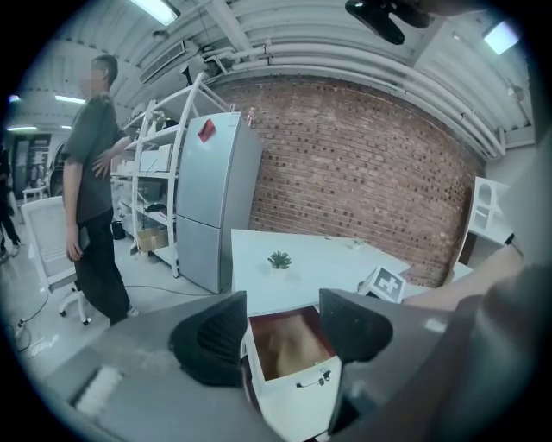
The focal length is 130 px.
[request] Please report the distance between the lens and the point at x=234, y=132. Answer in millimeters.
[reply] Roughly 723 mm.
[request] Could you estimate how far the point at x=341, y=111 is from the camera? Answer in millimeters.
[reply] Roughly 987 mm.
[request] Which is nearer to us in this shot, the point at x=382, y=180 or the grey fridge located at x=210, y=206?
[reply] The grey fridge located at x=210, y=206.
